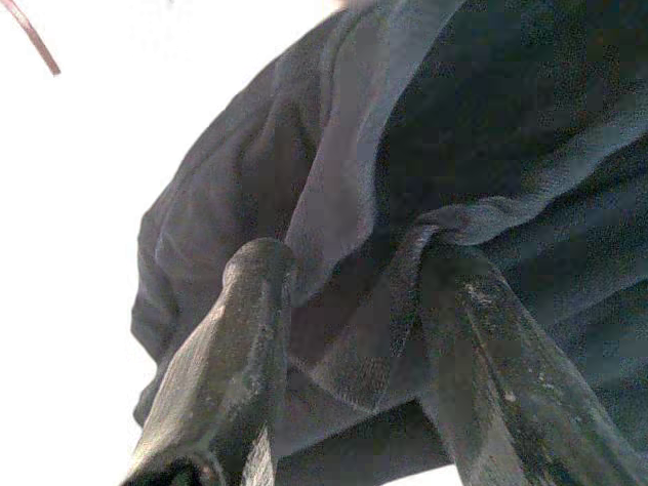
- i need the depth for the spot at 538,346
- 6.1 cm
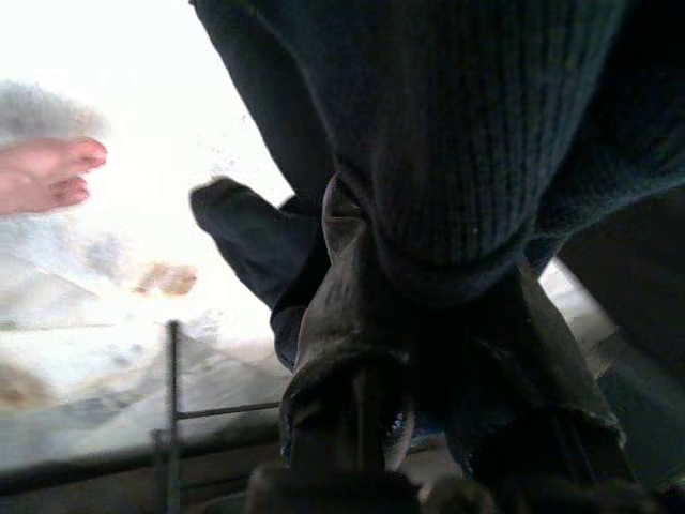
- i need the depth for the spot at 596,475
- 7.3 cm
